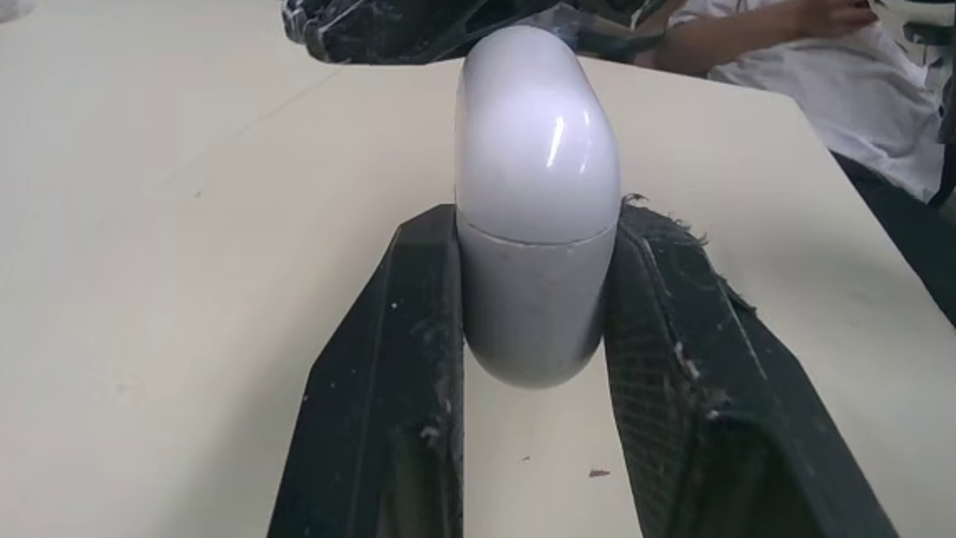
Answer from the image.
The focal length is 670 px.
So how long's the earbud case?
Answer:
I'd guess 1.9 in.
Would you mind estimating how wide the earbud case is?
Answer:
I'd say 0.8 in.
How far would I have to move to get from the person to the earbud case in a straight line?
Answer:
Estimated: 38.6 in.
